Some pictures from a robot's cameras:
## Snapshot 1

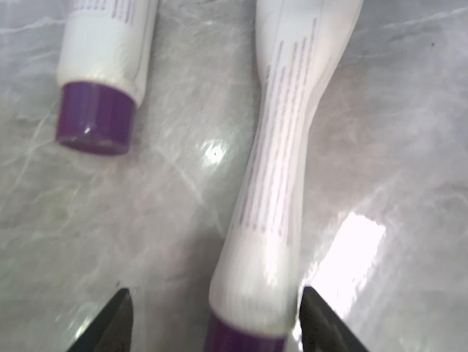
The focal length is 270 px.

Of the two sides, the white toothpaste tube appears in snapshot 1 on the left.
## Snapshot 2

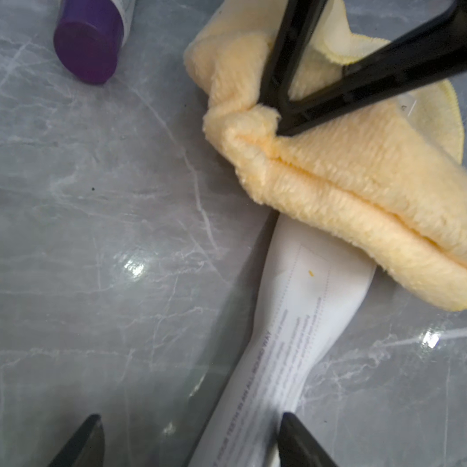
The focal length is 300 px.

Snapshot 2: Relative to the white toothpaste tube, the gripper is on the left.
